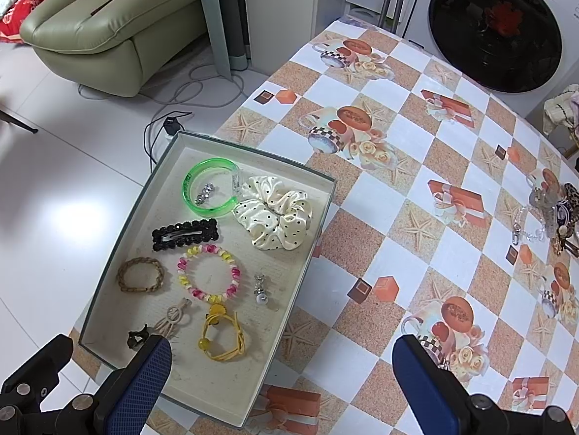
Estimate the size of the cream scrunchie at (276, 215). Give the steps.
Physical size ~ 7.7 cm
Edge pixels: (259, 249), (283, 187)
Size in pixels = sqrt((283 - 259)**2 + (249 - 187)**2) = 66 px
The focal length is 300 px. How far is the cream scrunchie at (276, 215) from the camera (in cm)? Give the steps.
Distance = focal length * physical size / size in pixels = 300 * 7.7 / 66 = 35.0 cm
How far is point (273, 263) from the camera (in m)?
0.340
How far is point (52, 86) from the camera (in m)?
1.151
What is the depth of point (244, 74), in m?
1.102
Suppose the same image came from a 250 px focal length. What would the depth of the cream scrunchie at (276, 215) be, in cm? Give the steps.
Distance = focal length * physical size / size in pixels = 250 * 7.7 / 66 = 29.2 cm
